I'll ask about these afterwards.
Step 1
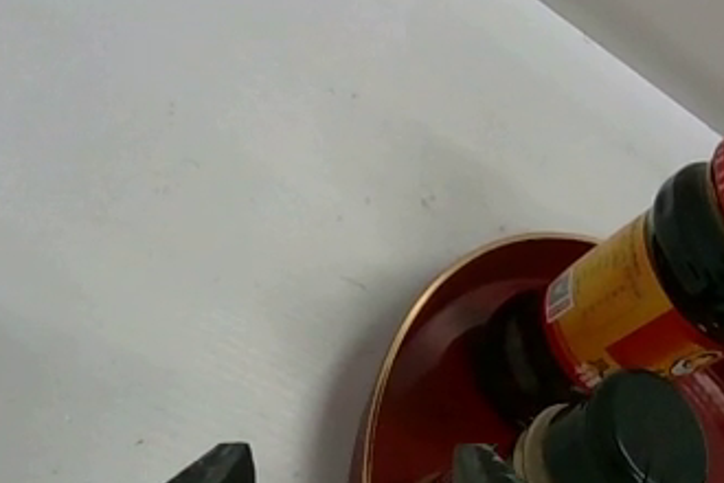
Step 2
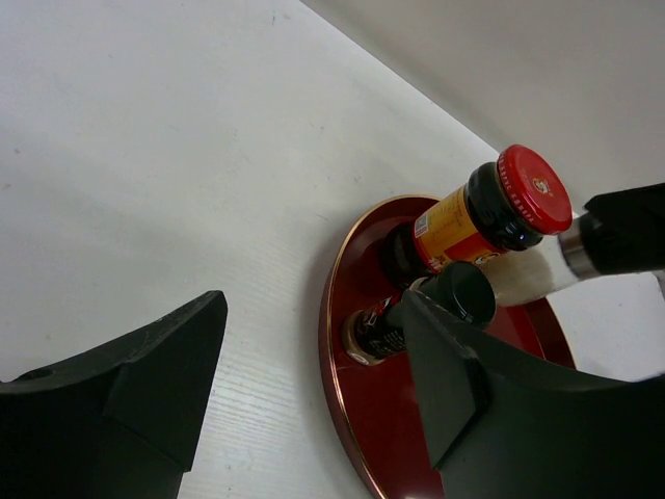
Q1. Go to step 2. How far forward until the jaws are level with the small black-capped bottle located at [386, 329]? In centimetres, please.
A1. 4.7 centimeters

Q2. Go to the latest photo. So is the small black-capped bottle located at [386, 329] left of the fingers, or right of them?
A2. Right

